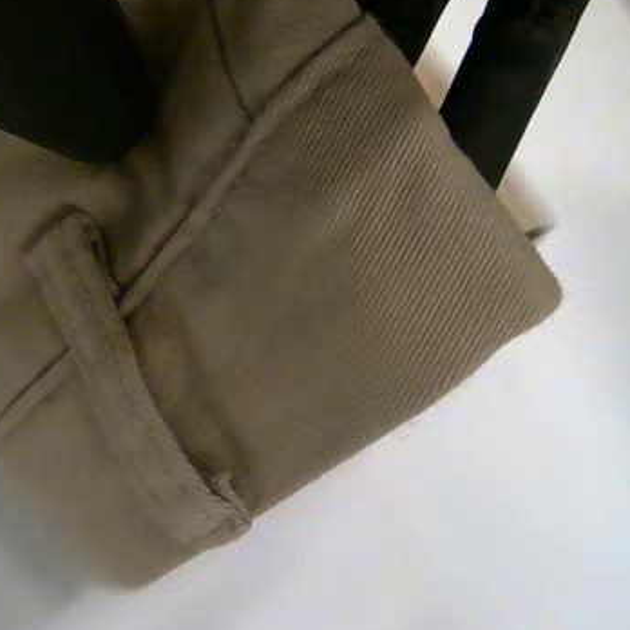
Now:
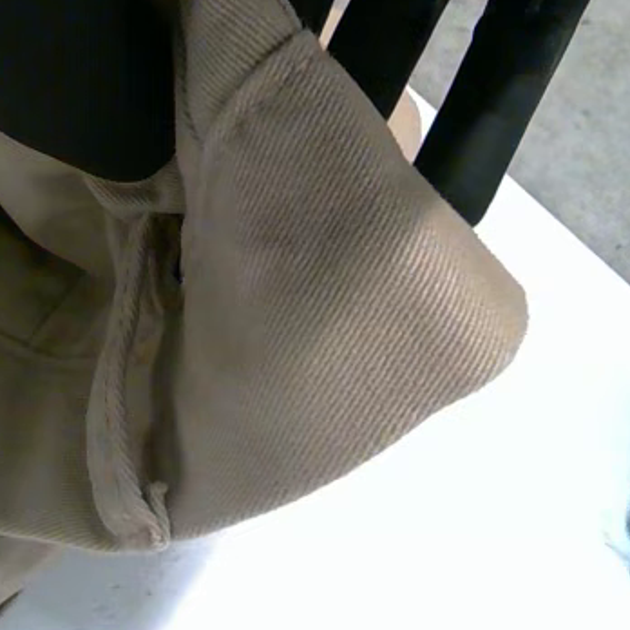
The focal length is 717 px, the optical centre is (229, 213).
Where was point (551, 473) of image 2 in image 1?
out of view
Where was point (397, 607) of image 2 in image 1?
[439, 460]
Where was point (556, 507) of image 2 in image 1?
out of view
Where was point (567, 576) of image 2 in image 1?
[616, 504]
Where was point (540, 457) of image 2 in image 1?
out of view
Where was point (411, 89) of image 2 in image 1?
out of view
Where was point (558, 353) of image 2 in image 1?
out of view
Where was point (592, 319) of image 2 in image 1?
out of view
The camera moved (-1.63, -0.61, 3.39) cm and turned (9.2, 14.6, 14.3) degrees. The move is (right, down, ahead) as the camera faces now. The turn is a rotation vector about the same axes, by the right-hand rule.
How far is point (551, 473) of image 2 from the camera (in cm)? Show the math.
Same point in image 1: out of view, so can't triangulate
Estimated depth ≈ 32.5 cm
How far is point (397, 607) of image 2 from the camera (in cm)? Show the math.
Same point in image 1: (439, 460)
Lens distortion: small
With the camera's turn undone = (439, 460) rotated by (-9.2, -14.6, -14.3) degrees = (328, 540)
Parallax in x = 328 - 397 = -69 px
Pixels from centre = 328 - 229 = 99 px
Depth = (focal length * move right - pixels from centre * move ahead) / parallax = (717 * (-1.63) - 99 * 3.39) / (-69) = (-1168.71 - 335.61) / (-69) = -1504.32 / (-69) = 21.8 cm
